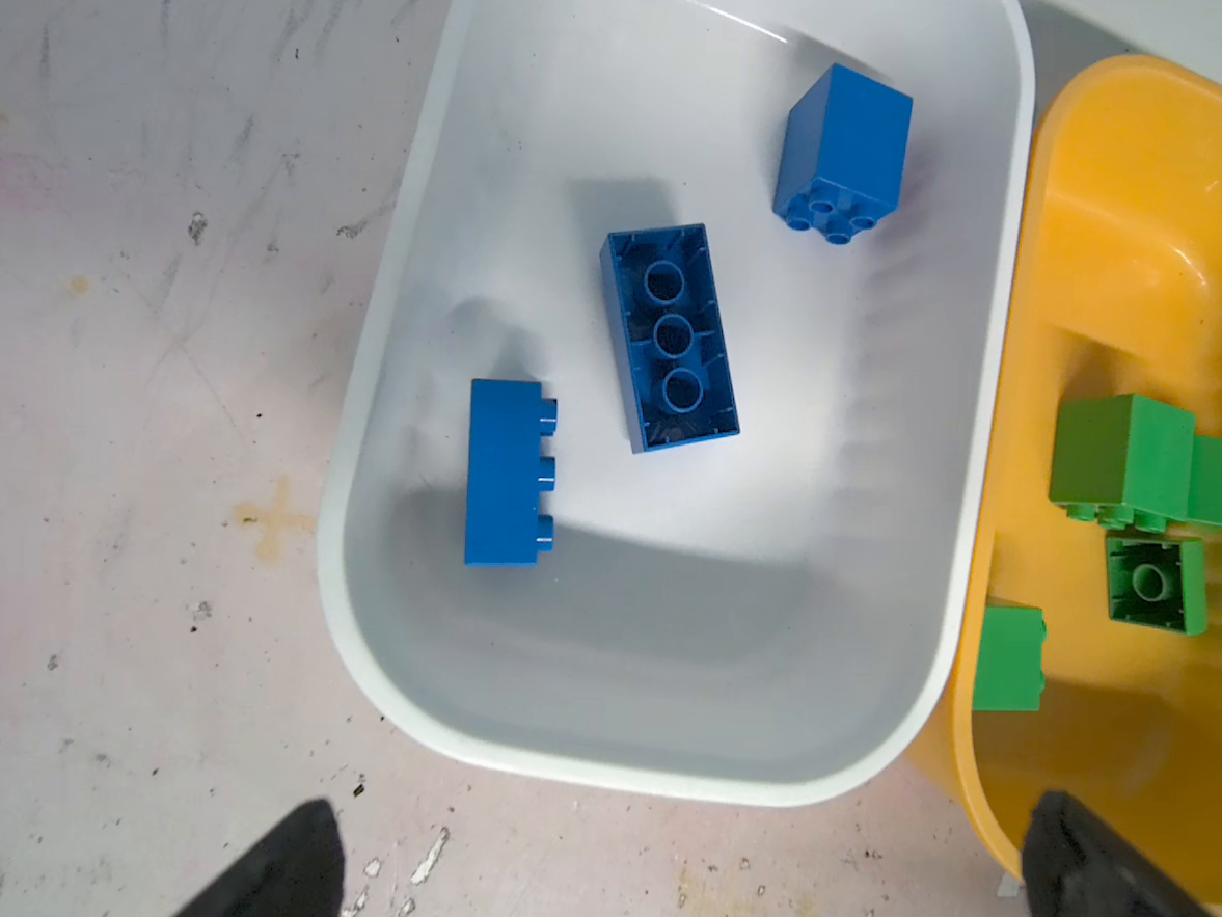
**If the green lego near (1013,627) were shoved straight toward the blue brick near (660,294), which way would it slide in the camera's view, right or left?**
left

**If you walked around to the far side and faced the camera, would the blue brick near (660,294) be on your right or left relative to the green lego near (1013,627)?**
right

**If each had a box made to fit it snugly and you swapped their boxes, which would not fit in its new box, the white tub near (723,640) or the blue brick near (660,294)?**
the white tub

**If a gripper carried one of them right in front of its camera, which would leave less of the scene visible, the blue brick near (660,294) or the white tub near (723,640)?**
the white tub

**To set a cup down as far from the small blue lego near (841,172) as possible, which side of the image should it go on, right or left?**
left

